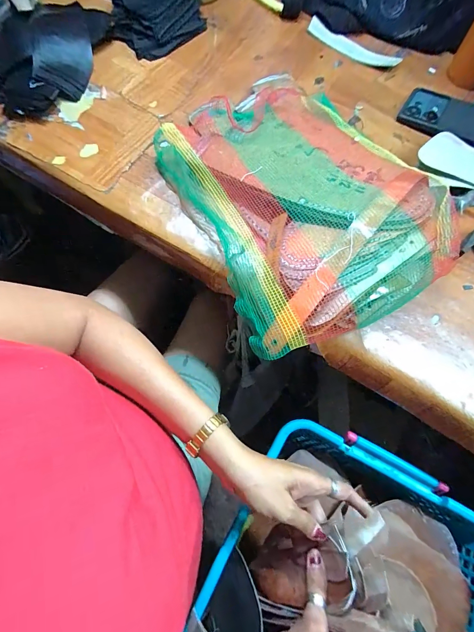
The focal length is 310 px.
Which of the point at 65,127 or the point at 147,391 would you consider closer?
the point at 147,391

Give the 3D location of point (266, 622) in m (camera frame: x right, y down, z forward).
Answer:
(0.032, 0.327, 0.331)

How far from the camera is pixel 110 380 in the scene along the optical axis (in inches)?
12.90

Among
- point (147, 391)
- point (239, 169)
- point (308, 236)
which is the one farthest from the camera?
point (239, 169)

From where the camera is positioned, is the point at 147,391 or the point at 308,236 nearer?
the point at 147,391

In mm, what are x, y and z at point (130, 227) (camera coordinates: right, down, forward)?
(-148, -123, 432)

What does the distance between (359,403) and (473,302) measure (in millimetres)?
454

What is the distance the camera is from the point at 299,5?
558 millimetres

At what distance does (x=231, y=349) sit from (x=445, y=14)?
66.5 centimetres

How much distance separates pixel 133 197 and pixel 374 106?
0.409 metres

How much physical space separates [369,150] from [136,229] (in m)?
0.328

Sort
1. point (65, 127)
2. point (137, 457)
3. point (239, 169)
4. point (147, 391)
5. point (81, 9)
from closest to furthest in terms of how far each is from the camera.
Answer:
point (137, 457)
point (147, 391)
point (239, 169)
point (65, 127)
point (81, 9)

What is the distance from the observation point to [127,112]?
0.474m

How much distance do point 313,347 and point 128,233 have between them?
304 millimetres

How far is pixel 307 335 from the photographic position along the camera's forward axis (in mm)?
328

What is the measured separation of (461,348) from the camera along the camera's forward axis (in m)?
0.363

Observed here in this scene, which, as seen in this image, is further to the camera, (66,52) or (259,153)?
(66,52)

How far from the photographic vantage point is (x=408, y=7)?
1.700 ft

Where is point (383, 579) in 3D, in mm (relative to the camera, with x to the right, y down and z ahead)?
(131, 236, 278)

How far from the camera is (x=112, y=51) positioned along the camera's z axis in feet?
1.683

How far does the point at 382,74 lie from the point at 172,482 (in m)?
0.675

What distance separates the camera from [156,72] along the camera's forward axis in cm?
50.1

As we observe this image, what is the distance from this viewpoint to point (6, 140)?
0.457 meters
